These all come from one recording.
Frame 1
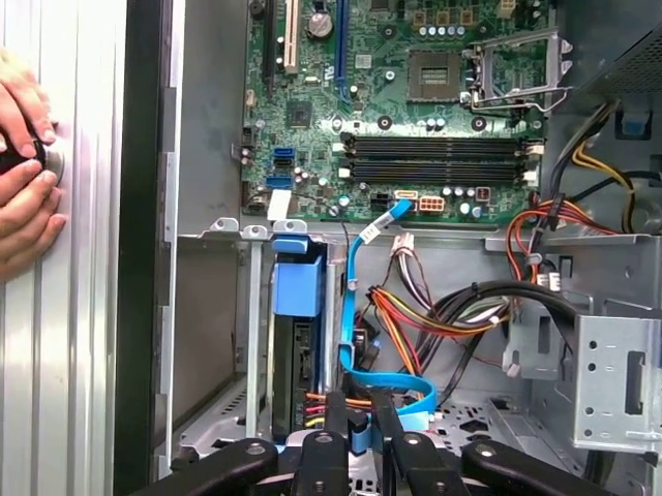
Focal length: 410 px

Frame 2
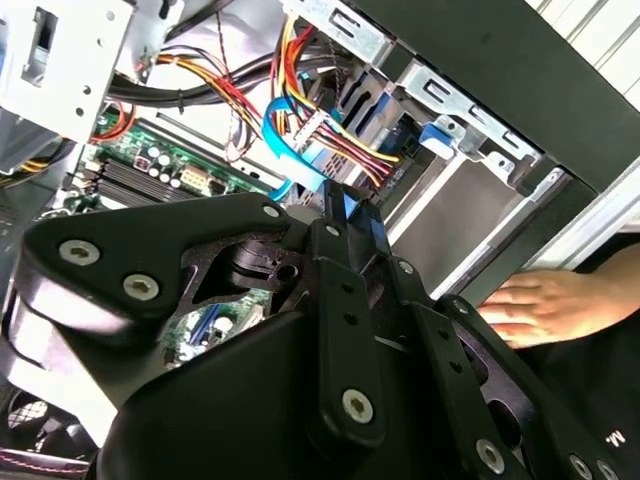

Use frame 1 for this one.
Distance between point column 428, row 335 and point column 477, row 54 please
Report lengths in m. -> 0.230 m
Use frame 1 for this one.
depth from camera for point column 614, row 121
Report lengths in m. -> 0.329 m
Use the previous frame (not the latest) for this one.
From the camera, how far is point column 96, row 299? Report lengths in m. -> 0.402 m
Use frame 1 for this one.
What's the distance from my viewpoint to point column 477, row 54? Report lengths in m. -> 0.331 m
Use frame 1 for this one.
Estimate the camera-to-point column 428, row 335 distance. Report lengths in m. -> 0.297 m
